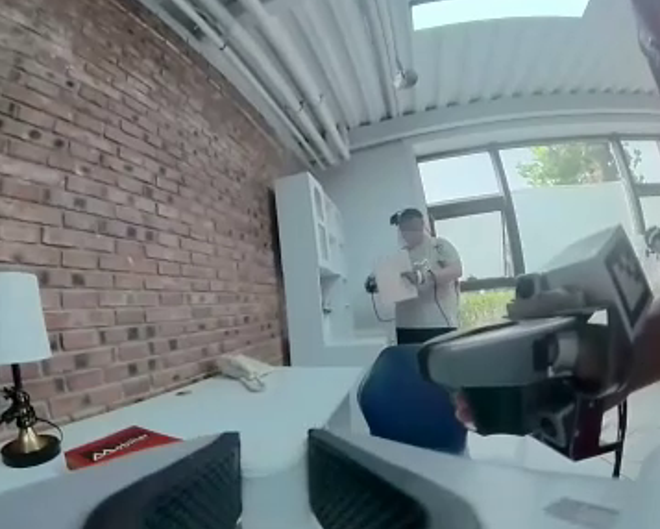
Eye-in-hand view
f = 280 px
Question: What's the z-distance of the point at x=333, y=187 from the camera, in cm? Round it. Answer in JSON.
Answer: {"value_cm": 318}

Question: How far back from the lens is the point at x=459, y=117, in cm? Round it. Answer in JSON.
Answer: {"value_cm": 281}

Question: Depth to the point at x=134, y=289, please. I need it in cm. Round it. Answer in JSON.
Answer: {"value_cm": 79}

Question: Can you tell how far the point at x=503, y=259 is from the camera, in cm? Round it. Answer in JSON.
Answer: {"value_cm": 297}

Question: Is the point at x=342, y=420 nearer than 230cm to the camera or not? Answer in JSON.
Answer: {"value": true}

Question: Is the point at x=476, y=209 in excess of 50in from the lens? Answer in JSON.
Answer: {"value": true}

